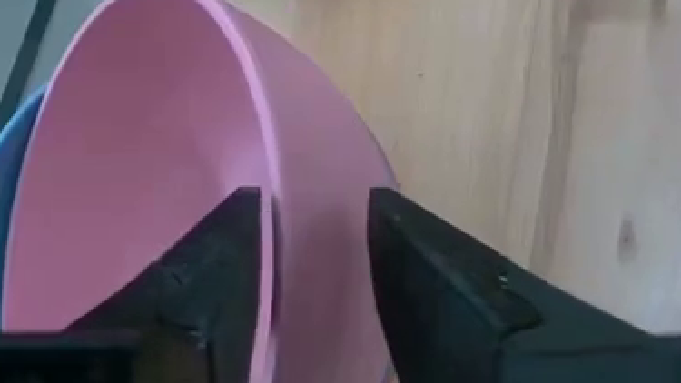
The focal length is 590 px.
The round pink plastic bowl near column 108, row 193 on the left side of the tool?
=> Yes.
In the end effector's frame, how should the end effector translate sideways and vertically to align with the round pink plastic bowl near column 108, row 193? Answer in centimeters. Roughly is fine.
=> 7 centimeters to the left, 5 centimeters down.
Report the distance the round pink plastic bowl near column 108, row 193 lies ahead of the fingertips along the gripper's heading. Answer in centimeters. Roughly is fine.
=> 10 centimeters.
